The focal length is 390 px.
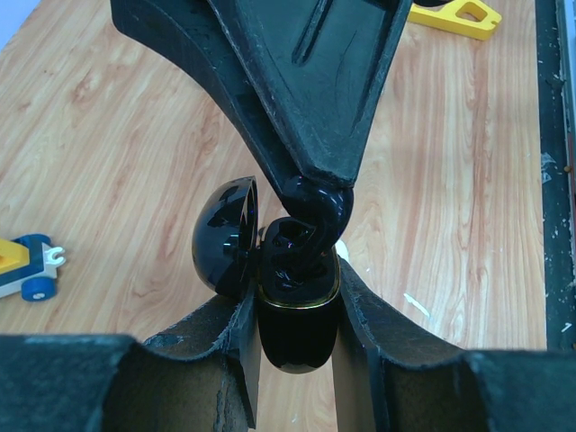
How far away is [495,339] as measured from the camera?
328 millimetres

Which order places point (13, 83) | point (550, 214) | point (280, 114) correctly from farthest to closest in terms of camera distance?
point (13, 83) > point (550, 214) > point (280, 114)

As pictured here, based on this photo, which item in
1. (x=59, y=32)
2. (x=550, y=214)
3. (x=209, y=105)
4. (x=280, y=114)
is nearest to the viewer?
(x=280, y=114)

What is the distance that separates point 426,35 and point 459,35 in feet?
0.140

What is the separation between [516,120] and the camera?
42.9cm

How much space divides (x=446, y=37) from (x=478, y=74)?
0.071m

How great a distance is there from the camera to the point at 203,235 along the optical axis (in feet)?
0.312

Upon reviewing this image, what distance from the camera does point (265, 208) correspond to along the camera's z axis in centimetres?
40.4

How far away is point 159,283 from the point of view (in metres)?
0.379

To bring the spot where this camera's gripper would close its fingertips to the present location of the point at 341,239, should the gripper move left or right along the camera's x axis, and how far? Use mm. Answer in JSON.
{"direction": "right", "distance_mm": 48}

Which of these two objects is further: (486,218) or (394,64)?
(394,64)

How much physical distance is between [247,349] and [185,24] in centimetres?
10.8

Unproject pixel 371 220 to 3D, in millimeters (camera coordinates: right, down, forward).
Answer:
(84, 5, 389)

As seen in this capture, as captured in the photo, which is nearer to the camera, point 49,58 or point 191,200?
point 191,200

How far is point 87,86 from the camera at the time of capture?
0.507 m

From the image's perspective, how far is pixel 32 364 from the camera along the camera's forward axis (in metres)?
0.034

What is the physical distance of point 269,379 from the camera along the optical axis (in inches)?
13.04

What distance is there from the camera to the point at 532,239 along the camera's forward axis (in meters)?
0.365

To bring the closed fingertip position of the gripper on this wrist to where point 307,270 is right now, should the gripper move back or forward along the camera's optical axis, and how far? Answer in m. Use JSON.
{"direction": "back", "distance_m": 0.046}

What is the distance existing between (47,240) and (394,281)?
0.340 m

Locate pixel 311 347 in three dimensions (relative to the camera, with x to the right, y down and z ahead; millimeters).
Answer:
(7, 36, 106)

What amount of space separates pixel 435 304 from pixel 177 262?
0.248 metres

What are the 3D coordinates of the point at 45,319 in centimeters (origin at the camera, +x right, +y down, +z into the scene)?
(-22.9, 9.8, 37.3)

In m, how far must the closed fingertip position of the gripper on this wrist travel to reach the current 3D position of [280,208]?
0.256

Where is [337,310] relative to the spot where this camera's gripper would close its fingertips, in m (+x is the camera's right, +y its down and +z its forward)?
(0.009, 0.007, -0.043)

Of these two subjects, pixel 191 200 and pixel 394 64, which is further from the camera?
pixel 394 64

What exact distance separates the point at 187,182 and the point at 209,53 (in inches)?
12.36
